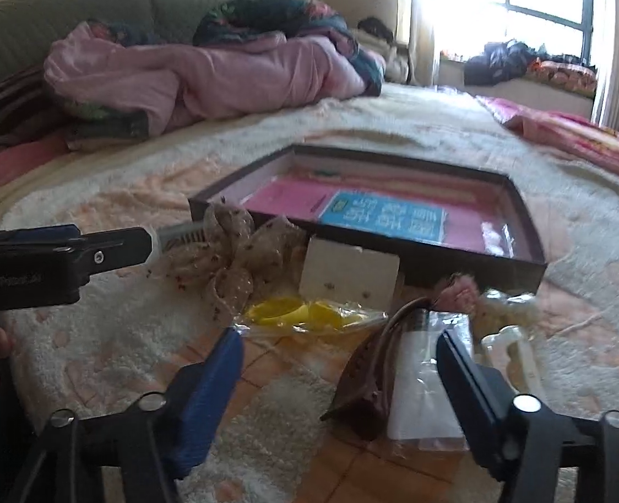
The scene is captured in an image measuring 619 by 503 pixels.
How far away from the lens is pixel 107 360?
0.598 feet

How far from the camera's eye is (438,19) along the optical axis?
2.097 m

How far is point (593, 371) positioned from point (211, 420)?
22.3cm

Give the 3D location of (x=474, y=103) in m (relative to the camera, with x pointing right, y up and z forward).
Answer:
(0.753, 0.691, 1.324)

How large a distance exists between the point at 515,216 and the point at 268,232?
257 millimetres

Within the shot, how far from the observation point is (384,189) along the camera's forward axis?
404 millimetres

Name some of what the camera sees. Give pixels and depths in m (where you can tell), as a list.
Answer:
- dark open box (525, 268): 0.201 m
- clear flat packet (425, 383)
- upright white earring card (348, 273): 0.226 m

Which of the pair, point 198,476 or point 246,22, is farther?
point 246,22

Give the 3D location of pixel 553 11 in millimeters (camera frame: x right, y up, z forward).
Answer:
(2275, 2337, 1969)

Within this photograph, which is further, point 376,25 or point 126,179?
point 376,25

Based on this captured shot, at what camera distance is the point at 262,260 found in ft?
0.751

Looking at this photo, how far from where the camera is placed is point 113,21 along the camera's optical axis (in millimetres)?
924

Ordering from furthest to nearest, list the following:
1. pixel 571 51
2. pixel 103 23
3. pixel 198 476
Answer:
pixel 571 51, pixel 103 23, pixel 198 476

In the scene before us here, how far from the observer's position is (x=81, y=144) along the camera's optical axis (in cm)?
66.2

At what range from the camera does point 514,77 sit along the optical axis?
2.102 metres

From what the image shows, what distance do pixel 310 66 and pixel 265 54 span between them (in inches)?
5.38

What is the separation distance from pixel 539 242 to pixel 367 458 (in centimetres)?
20.5

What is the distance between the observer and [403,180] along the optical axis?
42.4cm
